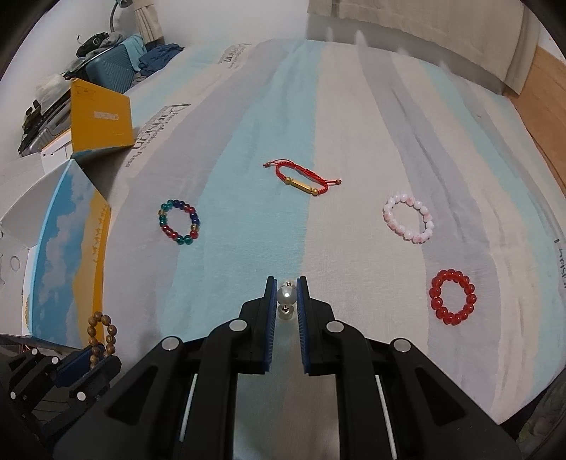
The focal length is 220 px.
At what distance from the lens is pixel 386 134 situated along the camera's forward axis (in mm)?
369

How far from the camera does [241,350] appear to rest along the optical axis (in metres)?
0.069

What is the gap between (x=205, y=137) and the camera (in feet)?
1.174

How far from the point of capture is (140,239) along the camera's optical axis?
0.240 meters

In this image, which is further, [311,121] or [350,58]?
[350,58]

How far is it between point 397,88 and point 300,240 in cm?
63.3

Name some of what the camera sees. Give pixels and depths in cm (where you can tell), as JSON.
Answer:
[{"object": "pearl earring", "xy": [286, 294], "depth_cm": 13.1}, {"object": "red cord bracelet", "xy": [304, 180]}, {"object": "red bead bracelet", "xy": [453, 298]}, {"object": "striped sheet", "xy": [354, 124], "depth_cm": 38.4}, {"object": "pink bead bracelet", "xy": [408, 222]}, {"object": "multicoloured bead bracelet", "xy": [179, 222]}]

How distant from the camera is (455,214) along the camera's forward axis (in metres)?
0.264

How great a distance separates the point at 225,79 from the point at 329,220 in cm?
59.6

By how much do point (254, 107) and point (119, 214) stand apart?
0.347m

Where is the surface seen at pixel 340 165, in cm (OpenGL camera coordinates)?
(7.7, 9.8, -31.1)

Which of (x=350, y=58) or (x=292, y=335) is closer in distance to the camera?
(x=292, y=335)

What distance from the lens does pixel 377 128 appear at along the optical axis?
380mm

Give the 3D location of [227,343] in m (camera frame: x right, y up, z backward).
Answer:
(-0.022, -0.040, -0.068)

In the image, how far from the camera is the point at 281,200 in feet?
0.889

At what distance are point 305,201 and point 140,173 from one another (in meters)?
0.288

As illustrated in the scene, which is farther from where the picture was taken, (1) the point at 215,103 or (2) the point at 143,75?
(2) the point at 143,75

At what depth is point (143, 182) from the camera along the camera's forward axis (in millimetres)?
295
